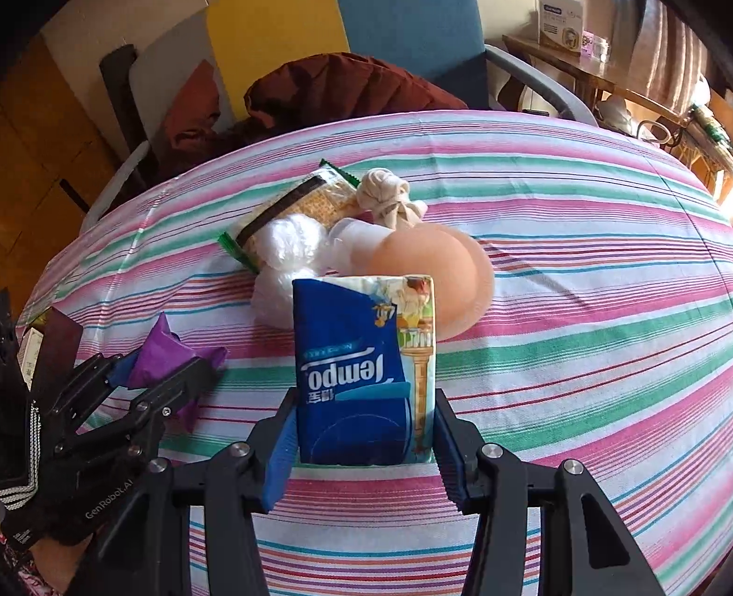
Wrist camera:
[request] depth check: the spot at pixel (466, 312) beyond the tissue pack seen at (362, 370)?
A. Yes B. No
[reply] A.
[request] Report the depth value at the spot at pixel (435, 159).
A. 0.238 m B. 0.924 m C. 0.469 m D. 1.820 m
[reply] A.
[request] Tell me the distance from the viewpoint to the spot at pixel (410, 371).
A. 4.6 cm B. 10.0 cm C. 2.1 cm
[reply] B.
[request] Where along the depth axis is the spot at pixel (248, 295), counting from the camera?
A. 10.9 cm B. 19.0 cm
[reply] B.
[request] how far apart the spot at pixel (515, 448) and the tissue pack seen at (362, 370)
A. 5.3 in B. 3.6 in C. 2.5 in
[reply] B.
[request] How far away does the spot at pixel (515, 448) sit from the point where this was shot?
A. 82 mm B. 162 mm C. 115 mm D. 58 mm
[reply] C.
